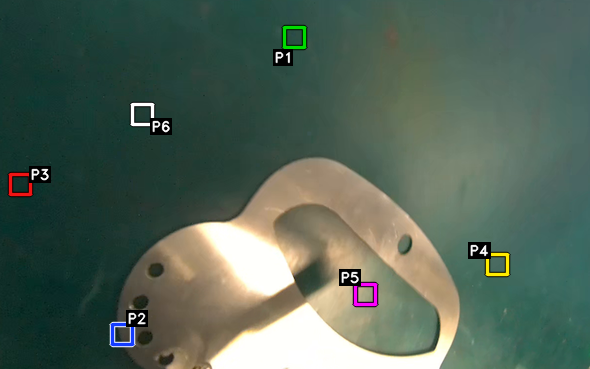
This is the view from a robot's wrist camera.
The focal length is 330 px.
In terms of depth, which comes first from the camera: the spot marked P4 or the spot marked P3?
the spot marked P3
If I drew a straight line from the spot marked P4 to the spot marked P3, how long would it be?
18.8 cm
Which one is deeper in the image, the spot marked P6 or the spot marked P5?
the spot marked P5
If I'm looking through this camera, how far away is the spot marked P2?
9.1 cm
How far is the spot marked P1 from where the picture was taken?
9.9 cm
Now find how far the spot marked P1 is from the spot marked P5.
8.7 cm
